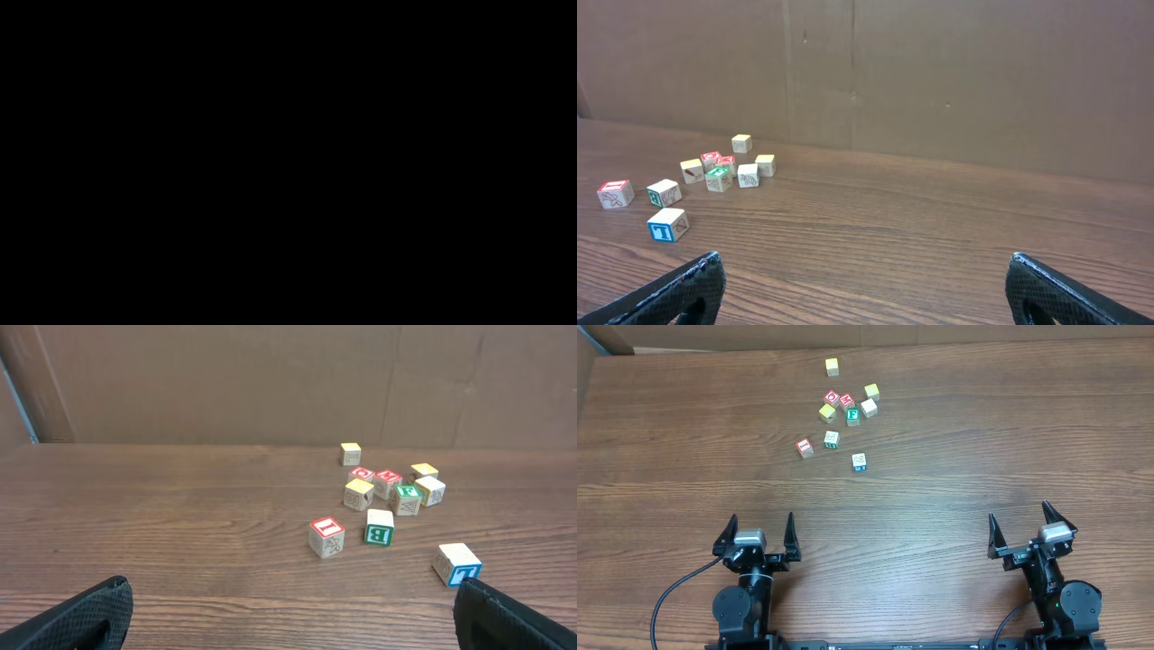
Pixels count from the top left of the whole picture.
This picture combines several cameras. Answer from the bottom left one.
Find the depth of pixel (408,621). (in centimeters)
I'd estimate 27.8 centimeters.
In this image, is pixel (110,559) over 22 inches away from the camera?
no
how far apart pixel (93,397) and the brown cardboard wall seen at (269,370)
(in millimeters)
I get 356 millimeters.
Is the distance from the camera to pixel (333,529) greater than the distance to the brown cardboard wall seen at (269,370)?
no
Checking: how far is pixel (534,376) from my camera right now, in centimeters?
Close to 54.6 centimeters.
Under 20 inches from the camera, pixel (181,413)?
no
